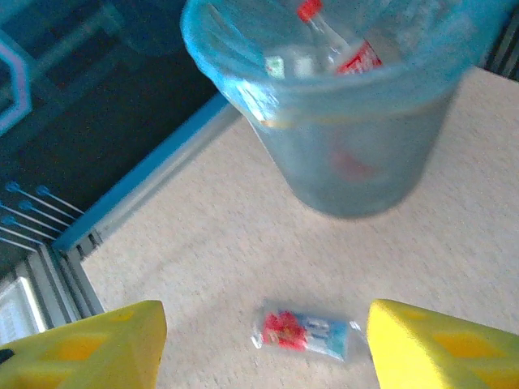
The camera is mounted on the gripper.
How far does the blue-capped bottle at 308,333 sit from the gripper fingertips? 290 millimeters away.
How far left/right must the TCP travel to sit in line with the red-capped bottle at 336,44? Around 95 millimeters right.
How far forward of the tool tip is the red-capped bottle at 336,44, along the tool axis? Roughly 390 millimeters ahead of the tips.
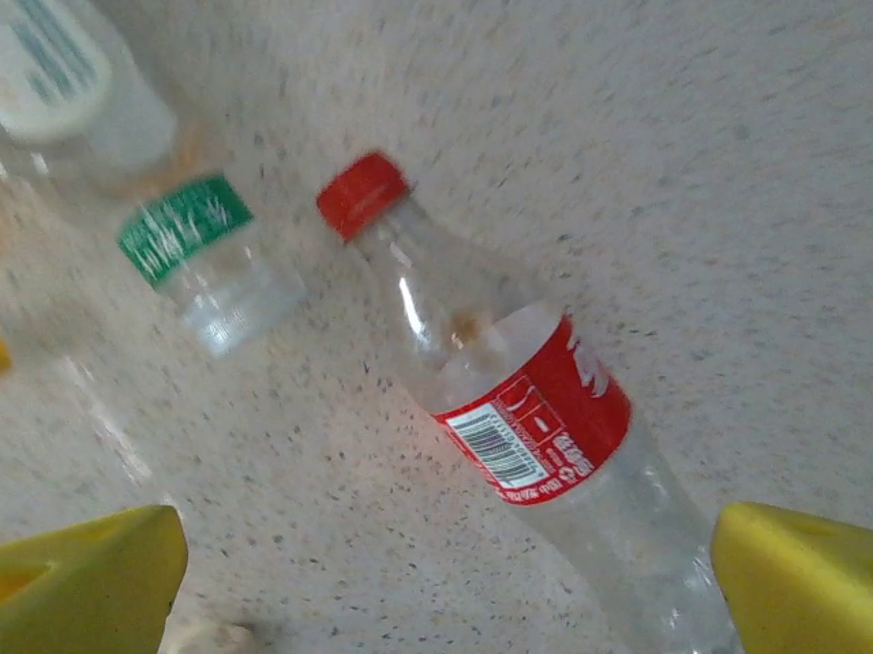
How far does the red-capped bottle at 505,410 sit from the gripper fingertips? 80 millimeters away.
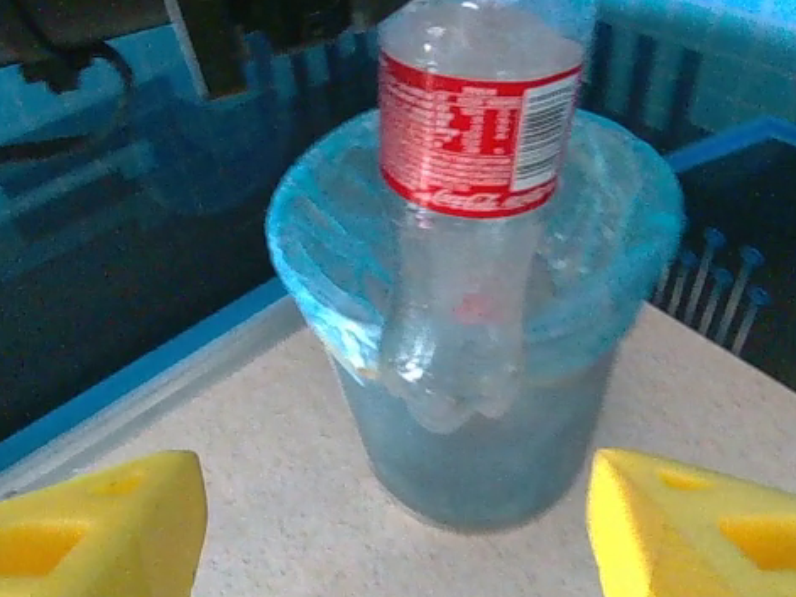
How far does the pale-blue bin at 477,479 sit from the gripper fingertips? 429 millimeters away.
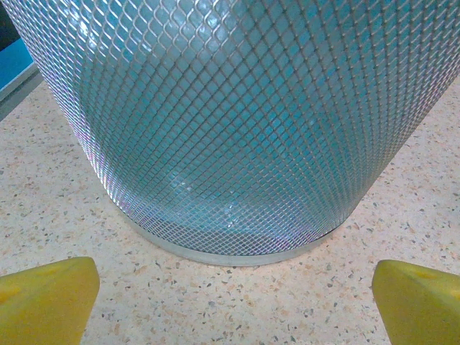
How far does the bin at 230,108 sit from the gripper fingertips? 54 millimeters away.
